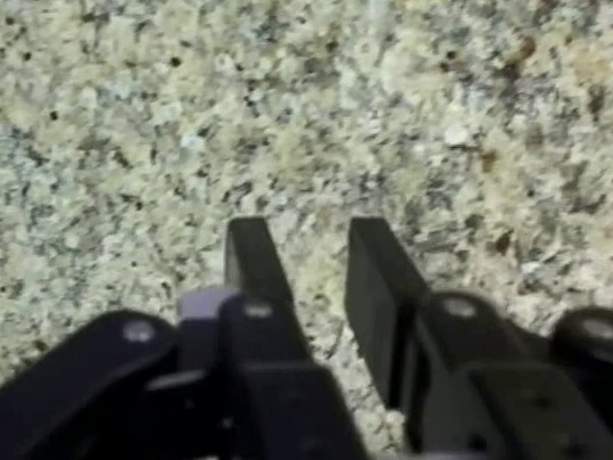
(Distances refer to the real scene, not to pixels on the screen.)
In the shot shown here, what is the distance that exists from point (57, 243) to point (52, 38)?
0.365ft

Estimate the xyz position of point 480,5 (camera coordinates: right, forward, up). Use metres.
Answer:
(0.071, 0.363, 0.094)

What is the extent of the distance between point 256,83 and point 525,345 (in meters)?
0.28

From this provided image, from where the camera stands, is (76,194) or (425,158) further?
(76,194)

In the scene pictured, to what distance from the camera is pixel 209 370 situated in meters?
0.12

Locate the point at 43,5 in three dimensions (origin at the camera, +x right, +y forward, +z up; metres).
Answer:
(-0.132, 0.402, 0.113)

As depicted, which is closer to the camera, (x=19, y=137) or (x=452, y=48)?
(x=452, y=48)

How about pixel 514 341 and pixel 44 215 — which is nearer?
pixel 514 341

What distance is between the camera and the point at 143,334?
4.71 inches

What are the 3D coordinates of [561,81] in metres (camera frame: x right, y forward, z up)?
(0.103, 0.366, 0.062)

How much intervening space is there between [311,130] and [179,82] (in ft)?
0.22

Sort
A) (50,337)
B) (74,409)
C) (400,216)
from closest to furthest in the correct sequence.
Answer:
(74,409)
(400,216)
(50,337)

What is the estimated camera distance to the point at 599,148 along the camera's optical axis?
1.218ft

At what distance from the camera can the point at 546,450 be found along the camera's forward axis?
3.80 inches

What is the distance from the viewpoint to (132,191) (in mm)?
423

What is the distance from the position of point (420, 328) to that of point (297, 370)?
38 millimetres

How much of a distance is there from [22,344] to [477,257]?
256mm

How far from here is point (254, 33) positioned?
385 mm

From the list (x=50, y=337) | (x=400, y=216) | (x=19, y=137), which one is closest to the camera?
(x=400, y=216)

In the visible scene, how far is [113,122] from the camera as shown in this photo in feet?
1.35

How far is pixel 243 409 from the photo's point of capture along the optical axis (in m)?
0.10

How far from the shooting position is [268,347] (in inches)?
4.75
